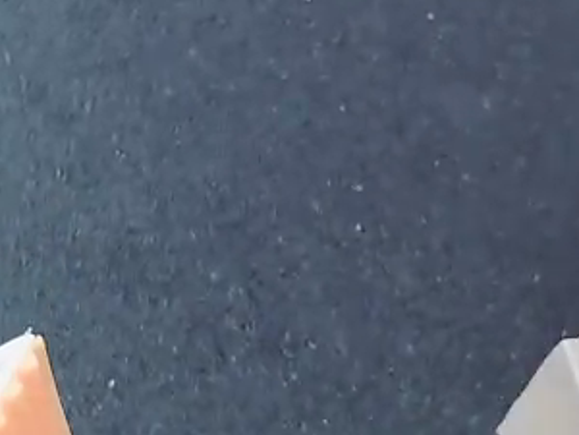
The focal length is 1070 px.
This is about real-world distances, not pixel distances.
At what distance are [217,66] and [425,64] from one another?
5.7 cm

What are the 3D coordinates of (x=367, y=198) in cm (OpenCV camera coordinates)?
(2.0, -0.5, 27.7)

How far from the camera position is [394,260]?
27.4 cm

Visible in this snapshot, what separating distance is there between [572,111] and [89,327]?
0.468 feet

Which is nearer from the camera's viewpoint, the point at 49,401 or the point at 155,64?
the point at 49,401

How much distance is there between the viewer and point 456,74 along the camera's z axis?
0.286 meters

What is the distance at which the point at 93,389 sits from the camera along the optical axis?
26.5 centimetres

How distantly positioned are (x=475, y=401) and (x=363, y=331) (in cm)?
3.4

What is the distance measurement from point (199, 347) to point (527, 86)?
0.113 meters

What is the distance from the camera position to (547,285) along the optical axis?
0.273m

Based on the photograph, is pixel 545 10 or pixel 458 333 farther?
pixel 545 10

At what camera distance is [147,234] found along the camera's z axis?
0.899 ft

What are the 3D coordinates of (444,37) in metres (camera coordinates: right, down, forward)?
(0.042, -0.049, 0.288)

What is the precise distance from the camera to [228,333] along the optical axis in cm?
26.9

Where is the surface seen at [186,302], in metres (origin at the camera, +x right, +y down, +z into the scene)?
(-0.027, 0.022, 0.270)

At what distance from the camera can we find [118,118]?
28.1 cm

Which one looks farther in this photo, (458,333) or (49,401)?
(458,333)

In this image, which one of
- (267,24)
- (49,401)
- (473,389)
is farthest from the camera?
(267,24)

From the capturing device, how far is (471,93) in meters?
0.285

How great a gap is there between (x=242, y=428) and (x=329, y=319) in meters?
0.036

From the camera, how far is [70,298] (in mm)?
270

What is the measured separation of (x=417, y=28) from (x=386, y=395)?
3.95 inches

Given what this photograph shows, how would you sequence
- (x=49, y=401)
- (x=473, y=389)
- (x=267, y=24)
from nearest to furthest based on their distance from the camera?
(x=49, y=401) → (x=473, y=389) → (x=267, y=24)
